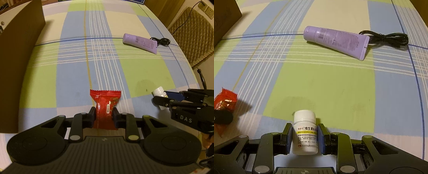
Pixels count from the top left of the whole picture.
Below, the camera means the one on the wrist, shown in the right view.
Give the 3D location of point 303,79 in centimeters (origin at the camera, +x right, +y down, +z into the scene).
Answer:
(-2.6, -1.1, 21.5)

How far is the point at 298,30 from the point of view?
282 mm

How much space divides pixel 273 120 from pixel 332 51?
0.476 feet

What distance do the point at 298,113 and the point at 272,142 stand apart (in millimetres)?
62

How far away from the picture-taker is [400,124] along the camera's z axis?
0.165 meters

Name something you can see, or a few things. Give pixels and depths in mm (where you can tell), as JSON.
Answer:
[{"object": "small white pill bottle", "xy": [305, 133], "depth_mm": 127}, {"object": "coiled black cable", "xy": [388, 39]}, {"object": "purple tube", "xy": [336, 40], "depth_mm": 229}]

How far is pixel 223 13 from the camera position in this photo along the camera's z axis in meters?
0.289

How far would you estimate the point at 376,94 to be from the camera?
0.191 m

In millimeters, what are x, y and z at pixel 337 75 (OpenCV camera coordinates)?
(24, -16, 213)

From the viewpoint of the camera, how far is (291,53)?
0.811ft

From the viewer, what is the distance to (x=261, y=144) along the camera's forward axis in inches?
3.00

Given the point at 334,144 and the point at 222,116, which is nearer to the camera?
the point at 334,144

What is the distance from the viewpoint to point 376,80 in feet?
0.666

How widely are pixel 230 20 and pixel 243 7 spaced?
11.8 cm

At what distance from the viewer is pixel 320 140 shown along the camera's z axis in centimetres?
11.7

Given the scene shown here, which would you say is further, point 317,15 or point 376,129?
point 317,15

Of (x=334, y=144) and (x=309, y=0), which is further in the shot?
(x=309, y=0)

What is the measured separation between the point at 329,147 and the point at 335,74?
134mm
